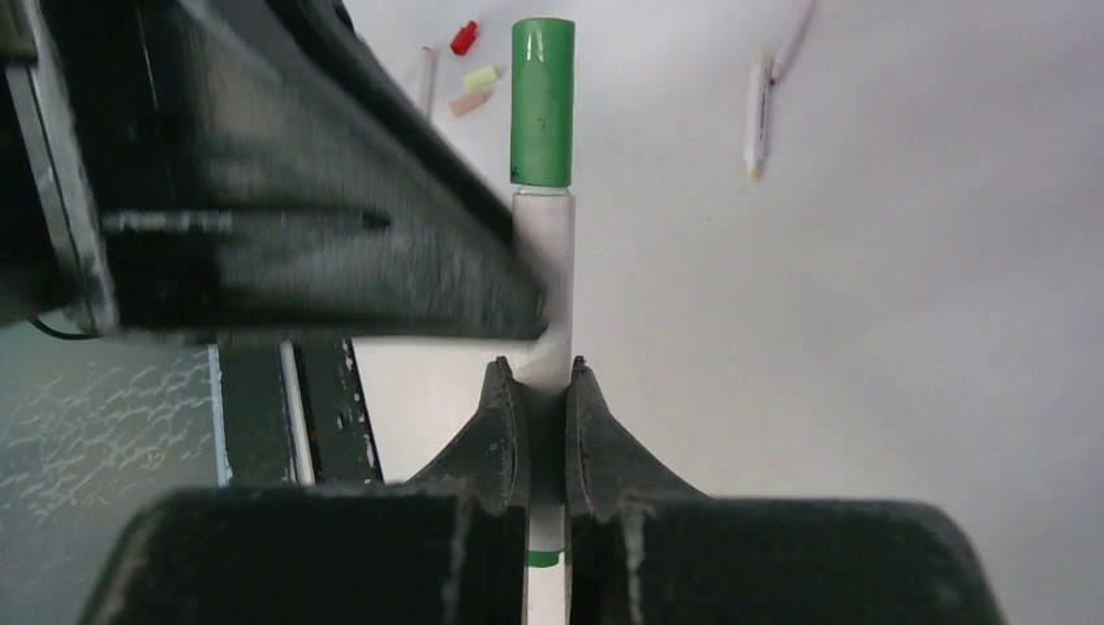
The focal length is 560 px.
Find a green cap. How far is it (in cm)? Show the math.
Location: (542, 64)
Endpoints: (512, 102), (572, 103)
Apparent span = √((572 - 512)² + (103 - 102)²) = 60 px
True span ≈ 1.1 cm
Distance from the camera = focal length · true span / apparent span = 560 · 1.1 / 60 = 10.3 cm
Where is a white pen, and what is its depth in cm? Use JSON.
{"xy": [760, 72], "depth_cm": 40.9}
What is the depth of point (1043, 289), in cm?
30.0
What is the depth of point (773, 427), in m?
0.316
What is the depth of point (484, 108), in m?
0.492
